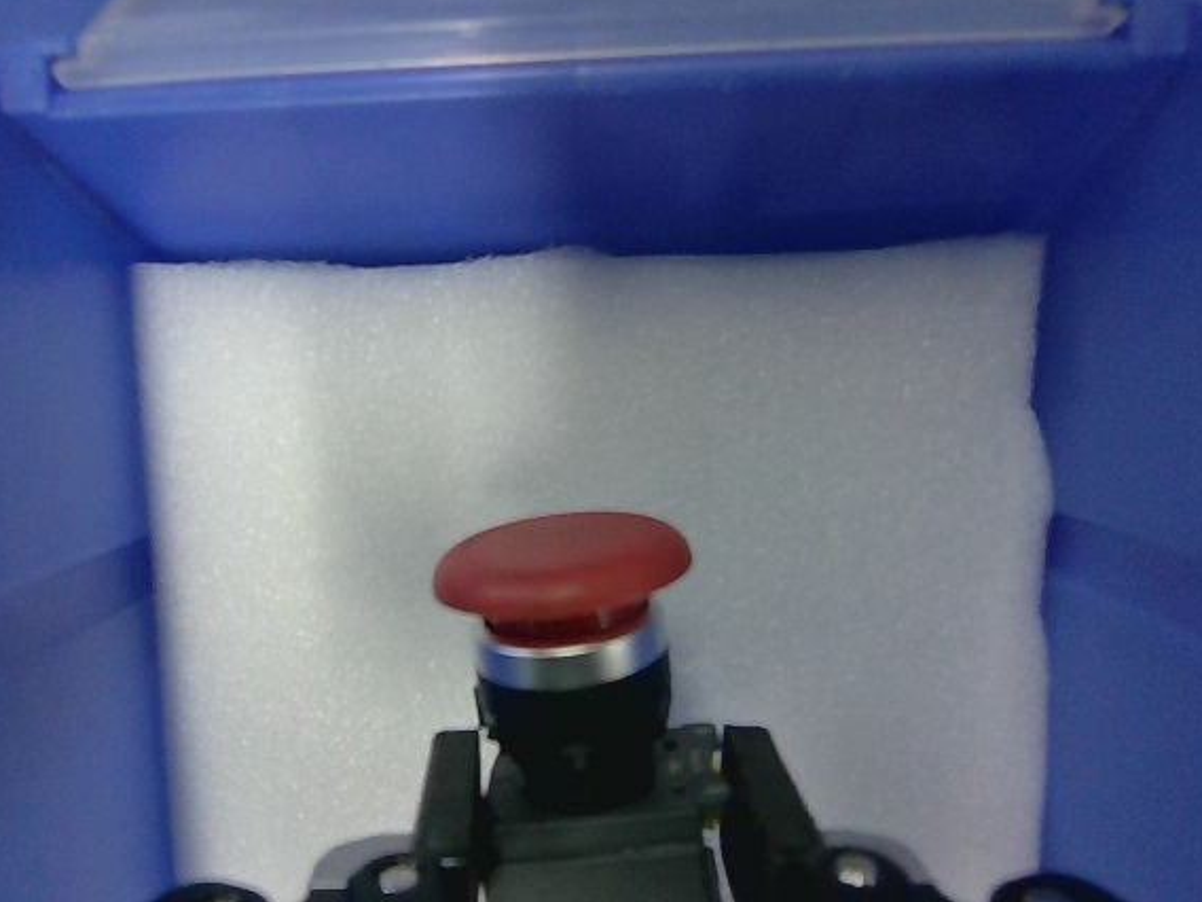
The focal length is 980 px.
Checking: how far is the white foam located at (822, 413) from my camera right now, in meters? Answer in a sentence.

The white foam located at (822, 413) lies at roughly 0.185 m from the camera.

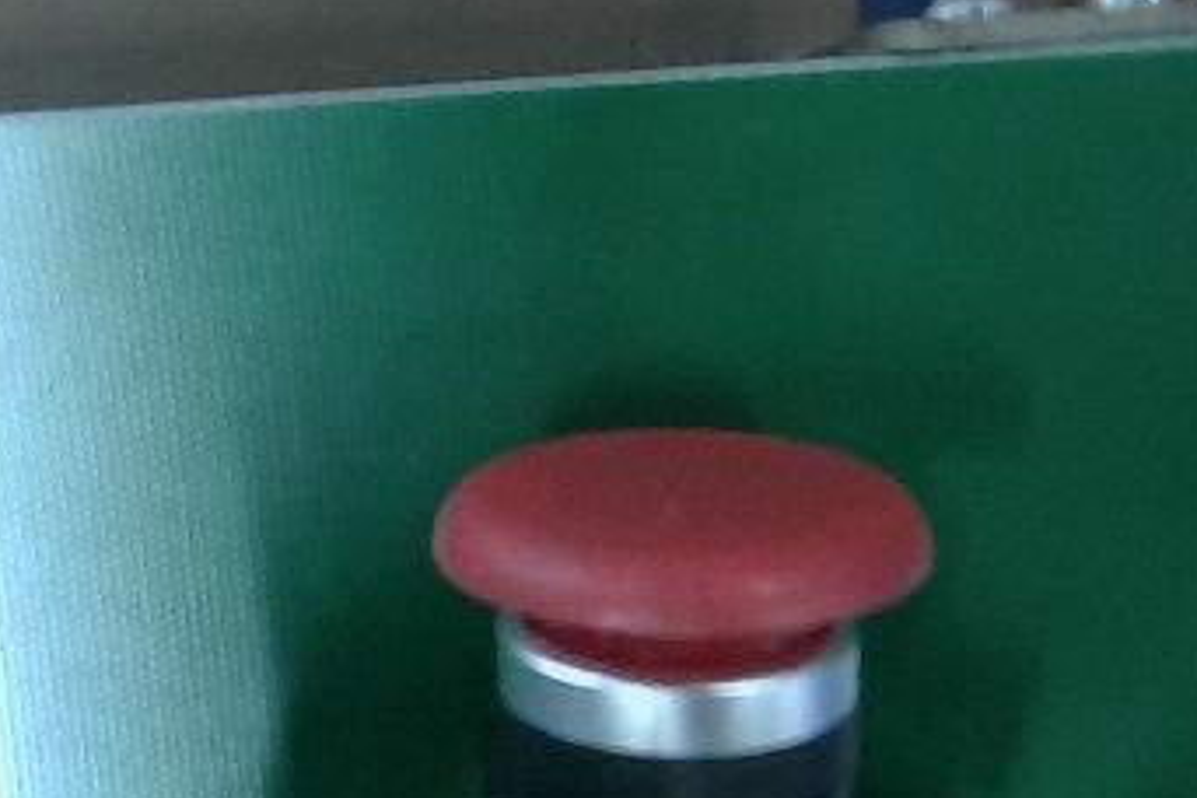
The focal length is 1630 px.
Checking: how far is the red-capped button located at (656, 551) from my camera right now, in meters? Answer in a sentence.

The red-capped button located at (656, 551) lies at roughly 0.129 m from the camera.

